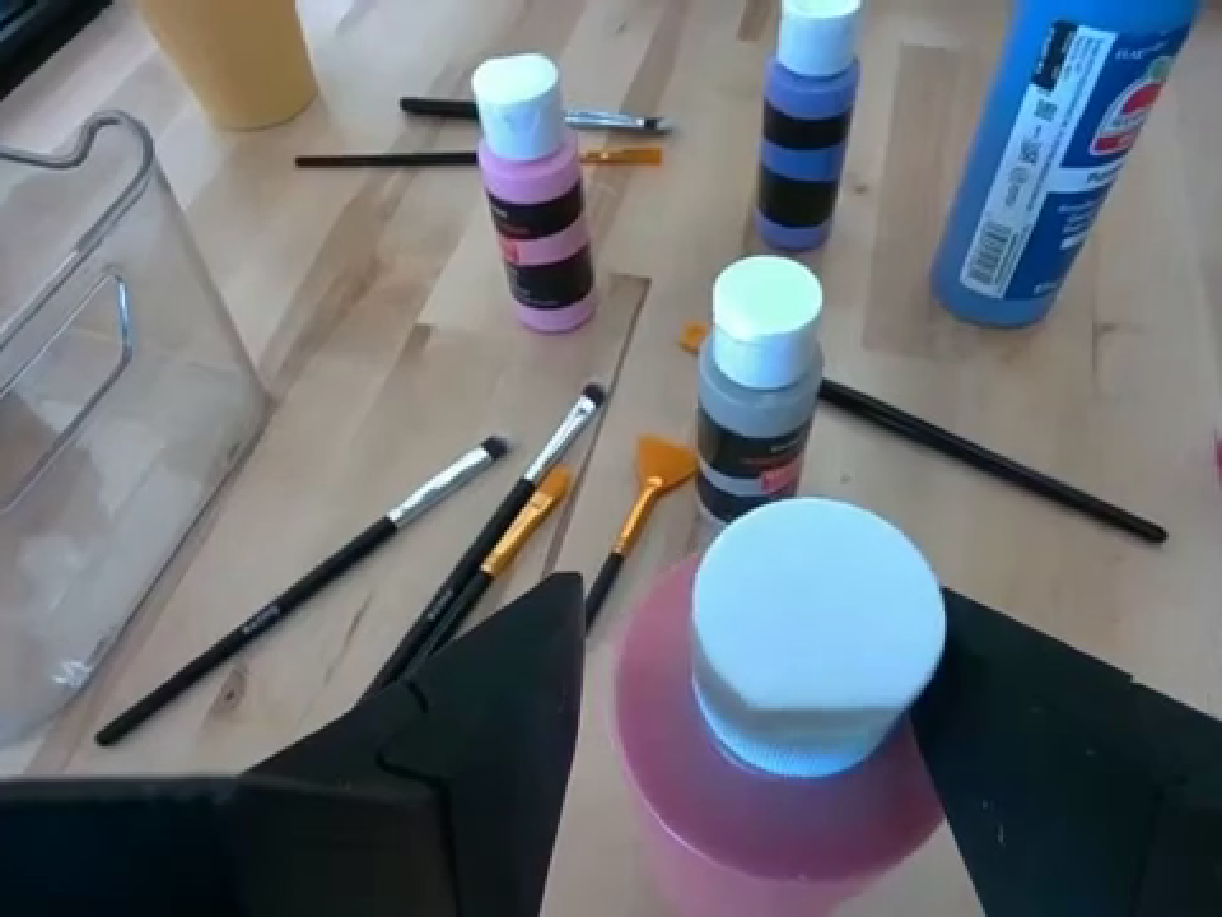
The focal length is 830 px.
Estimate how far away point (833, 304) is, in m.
0.331
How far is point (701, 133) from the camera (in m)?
0.394
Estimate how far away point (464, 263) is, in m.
0.348
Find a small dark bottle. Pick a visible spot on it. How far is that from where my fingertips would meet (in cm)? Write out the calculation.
Where the fingertips would meet: at (743, 610), depth ≈ 11.0 cm
Small dark bottle: at (803, 115), depth ≈ 29.7 cm
Ahead = object depth - fingertip depth = 29.7 - 11.0 = 18.7 cm
Right of the fingertips ≈ 3.9 cm
Down from the fingertips ≈ -14.6 cm
Distance = sqrt(ahead^2 + right^2 + down^2) = sqrt(18.7^2 + 3.9^2 + (-14.6)^2) = 24.0 cm
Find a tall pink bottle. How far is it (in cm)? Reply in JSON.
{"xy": [525, 149], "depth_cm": 25.7}
